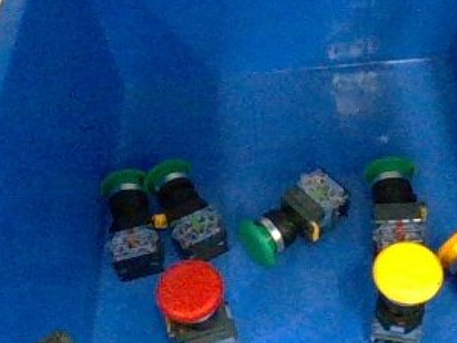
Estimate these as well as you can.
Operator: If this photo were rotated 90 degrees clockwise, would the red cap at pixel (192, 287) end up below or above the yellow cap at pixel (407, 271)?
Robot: above
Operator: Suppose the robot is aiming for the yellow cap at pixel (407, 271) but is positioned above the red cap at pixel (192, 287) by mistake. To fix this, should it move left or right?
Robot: right
